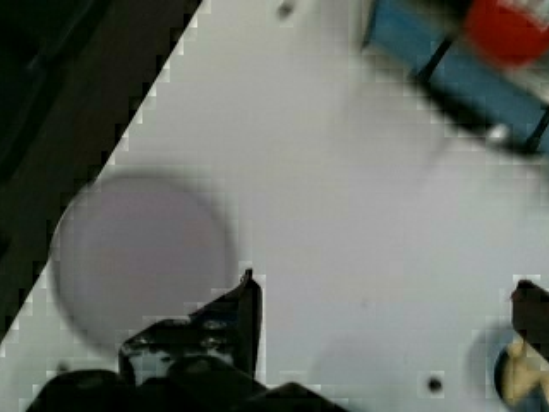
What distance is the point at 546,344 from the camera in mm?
152

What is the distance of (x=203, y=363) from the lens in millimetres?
102

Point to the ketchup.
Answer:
(510, 26)

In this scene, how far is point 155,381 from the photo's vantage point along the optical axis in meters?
0.105

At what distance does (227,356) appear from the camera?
110 millimetres

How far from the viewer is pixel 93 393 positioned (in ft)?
0.303
